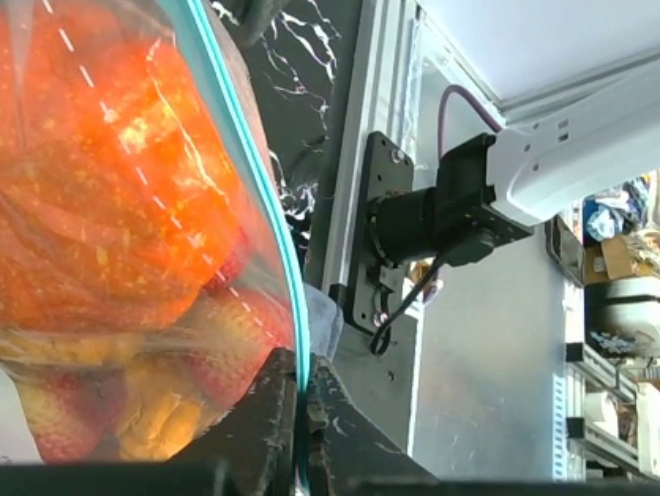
The point at (x=520, y=378) is at a depth of 0.780 meters.
The z-distance from the camera to the point at (x=382, y=244) is 0.565 meters.
The vector from the point at (x=299, y=172) to the point at (x=520, y=378) has a length of 0.433 meters.
The point at (x=299, y=172) lies at roughly 0.529 meters from the camera.
In camera coordinates, the point at (x=384, y=259) has a depth of 0.568 meters.
The distance from the point at (x=384, y=259) to the point at (x=423, y=258) is 0.037 meters.
distance from the point at (x=589, y=236) to the point at (x=382, y=244) is roughly 3.237 meters
As far as I can tell, the point at (x=423, y=258) is 0.556 meters from the camera.
